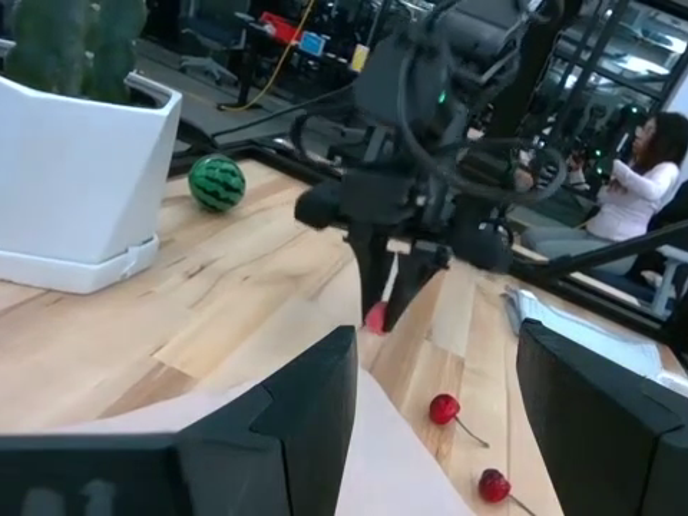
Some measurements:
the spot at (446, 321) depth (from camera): 50.4 cm
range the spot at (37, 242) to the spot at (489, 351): 40.2 cm
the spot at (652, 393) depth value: 6.5 cm
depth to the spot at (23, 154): 29.8 cm
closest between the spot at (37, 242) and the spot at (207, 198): the spot at (37, 242)
